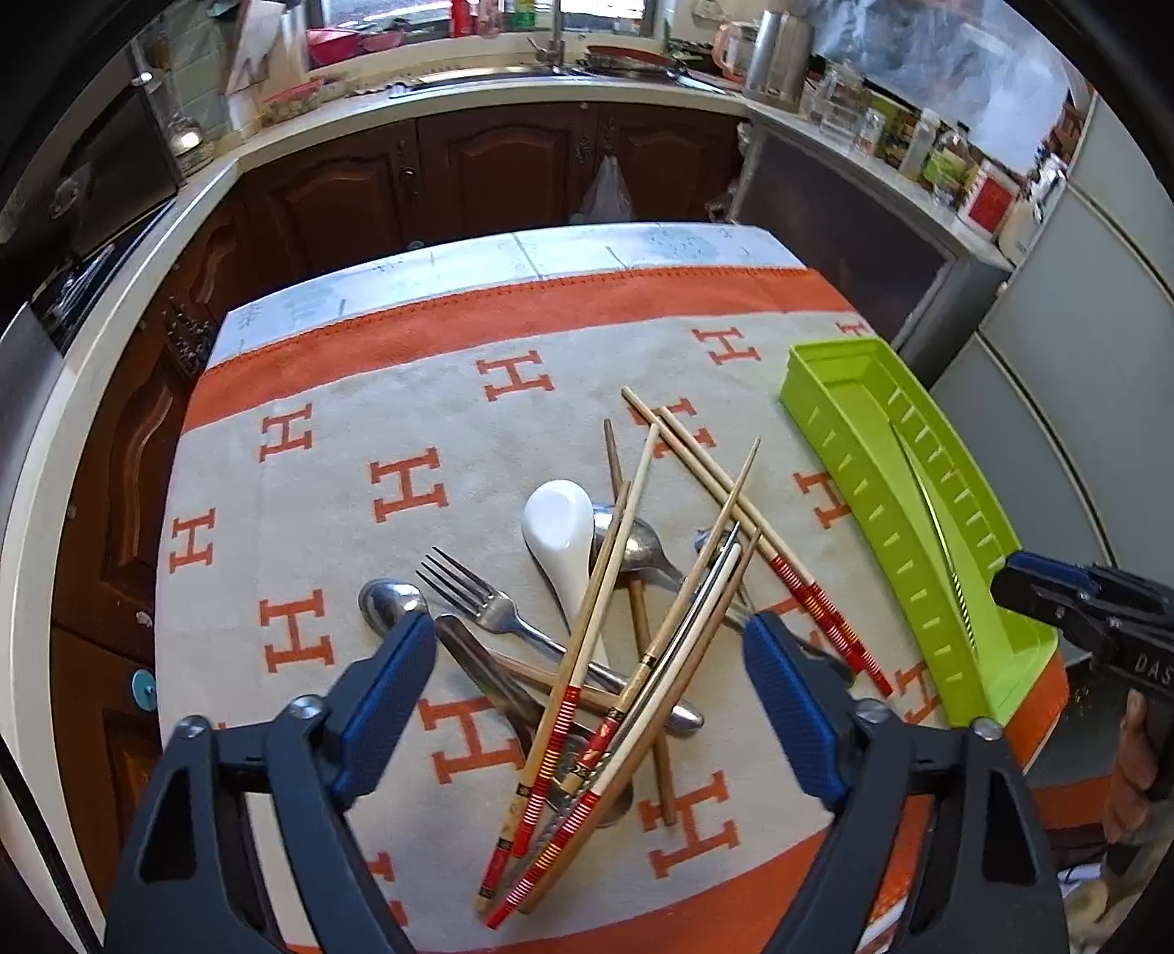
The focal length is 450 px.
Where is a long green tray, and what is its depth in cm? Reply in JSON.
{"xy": [845, 389], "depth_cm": 33.4}
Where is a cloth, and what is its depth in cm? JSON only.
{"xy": [340, 448], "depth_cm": 27.1}
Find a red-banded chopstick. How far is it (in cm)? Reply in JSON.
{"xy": [609, 726], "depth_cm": 18.7}
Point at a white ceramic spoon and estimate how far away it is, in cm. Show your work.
Pixel: (556, 514)
Opposite edges: (532, 553), (589, 553)
Size in pixels = 589 − 532 = 57 px
Actual size ≈ 3.0 cm
Depth = focal length × actual size ÷ size in pixels = 450 × 3.0 ÷ 57 = 23.7 cm
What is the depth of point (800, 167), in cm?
67.0
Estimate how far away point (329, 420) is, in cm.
28.2
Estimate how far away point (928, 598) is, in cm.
21.2
